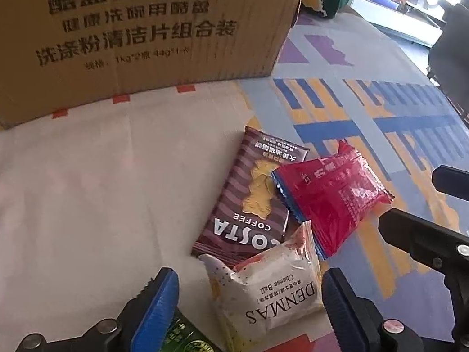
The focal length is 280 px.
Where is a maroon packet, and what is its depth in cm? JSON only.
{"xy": [247, 219], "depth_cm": 14.7}
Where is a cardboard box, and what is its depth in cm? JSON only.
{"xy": [87, 0], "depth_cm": 10.1}
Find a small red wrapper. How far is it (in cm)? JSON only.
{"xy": [332, 191], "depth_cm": 14.7}
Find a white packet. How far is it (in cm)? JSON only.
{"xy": [272, 288], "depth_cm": 11.0}
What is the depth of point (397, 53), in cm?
32.9
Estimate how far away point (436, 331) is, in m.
0.14
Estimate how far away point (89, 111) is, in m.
0.17
